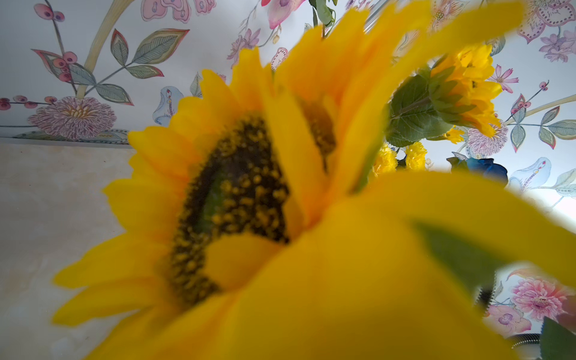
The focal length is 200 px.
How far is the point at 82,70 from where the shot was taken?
9.73 inches

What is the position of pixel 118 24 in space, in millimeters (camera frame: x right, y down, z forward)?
(-195, -165, 234)

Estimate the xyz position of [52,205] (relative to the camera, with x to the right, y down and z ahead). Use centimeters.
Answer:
(-26.9, 3.2, 23.2)

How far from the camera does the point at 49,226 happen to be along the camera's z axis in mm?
220

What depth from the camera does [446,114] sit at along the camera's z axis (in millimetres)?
183

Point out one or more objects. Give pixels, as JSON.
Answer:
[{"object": "blurred sunflower", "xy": [237, 193]}]

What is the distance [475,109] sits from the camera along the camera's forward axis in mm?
162

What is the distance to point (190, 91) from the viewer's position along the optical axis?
1.275 ft

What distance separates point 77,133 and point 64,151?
46mm

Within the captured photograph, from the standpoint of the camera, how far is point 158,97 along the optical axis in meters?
0.35

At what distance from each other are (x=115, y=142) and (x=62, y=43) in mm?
188

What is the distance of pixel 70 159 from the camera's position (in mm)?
276

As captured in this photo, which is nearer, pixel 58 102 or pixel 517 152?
pixel 58 102

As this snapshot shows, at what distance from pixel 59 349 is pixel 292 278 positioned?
26.0cm

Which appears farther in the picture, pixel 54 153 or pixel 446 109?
pixel 54 153

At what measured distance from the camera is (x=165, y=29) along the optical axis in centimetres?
27.2

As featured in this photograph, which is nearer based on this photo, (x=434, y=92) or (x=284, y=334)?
(x=284, y=334)

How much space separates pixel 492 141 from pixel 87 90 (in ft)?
2.91
